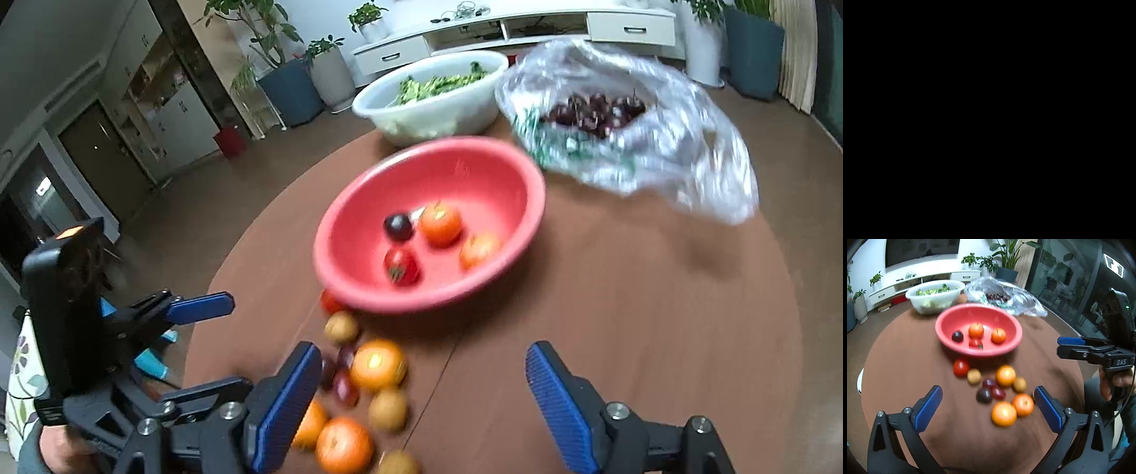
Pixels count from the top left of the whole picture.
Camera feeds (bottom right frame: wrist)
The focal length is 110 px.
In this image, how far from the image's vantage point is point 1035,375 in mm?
235

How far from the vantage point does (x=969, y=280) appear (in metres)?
1.616

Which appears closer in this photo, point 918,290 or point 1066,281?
point 918,290

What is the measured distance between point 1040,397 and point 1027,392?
11.9cm

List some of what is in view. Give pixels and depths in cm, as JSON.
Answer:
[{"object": "dark plum", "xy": [957, 336], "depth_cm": 25.2}, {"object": "tomato", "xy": [975, 343], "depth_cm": 23.2}, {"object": "red bowl", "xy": [957, 320], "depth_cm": 28.3}]

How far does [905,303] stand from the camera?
4.357 feet

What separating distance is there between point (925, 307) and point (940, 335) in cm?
19.3

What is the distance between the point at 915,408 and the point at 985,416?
0.411 feet

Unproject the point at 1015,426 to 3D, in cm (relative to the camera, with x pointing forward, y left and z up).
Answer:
(15.6, -4.6, -12.0)

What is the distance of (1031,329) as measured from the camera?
36.3cm

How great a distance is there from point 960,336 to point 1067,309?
235.0 cm

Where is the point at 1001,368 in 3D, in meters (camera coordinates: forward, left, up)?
(0.198, -0.025, -0.025)

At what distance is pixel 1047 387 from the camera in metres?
0.217

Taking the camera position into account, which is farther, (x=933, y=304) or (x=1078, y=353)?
(x=933, y=304)

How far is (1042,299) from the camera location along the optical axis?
85.68 inches

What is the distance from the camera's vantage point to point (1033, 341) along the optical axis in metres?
0.318

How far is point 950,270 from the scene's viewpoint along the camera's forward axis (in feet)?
4.678

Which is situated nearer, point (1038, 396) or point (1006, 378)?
point (1038, 396)
